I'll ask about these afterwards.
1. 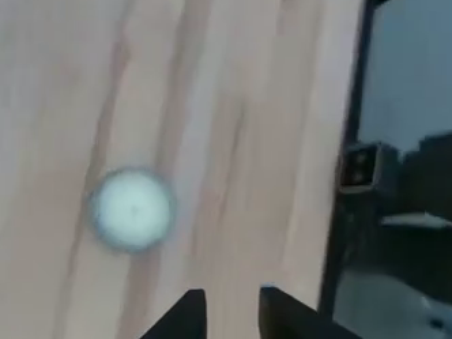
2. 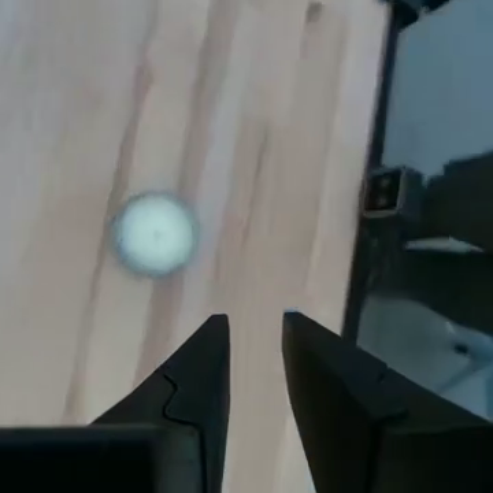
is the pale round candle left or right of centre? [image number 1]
left
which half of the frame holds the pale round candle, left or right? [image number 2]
left
